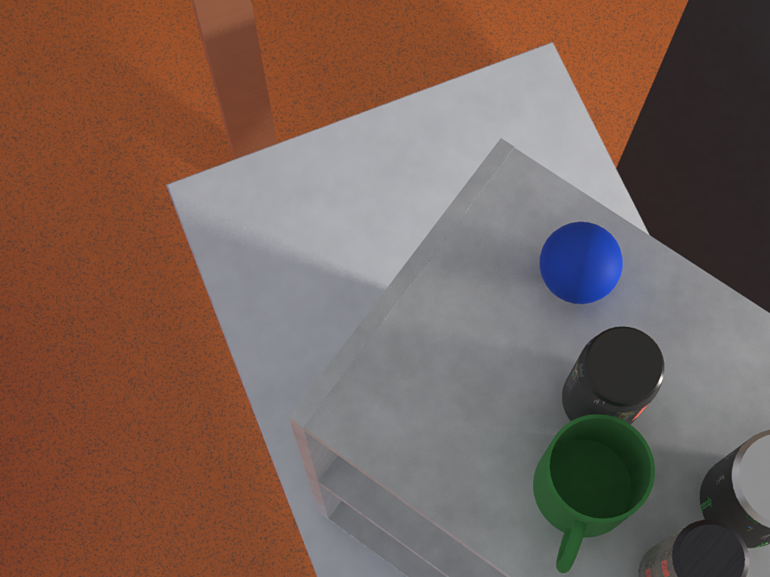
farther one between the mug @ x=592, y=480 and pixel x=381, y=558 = pixel x=381, y=558
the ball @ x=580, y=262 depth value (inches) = 40.8
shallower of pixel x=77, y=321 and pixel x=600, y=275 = pixel x=600, y=275
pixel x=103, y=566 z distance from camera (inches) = 94.1
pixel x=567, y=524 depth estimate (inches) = 39.4
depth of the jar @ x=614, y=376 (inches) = 37.6
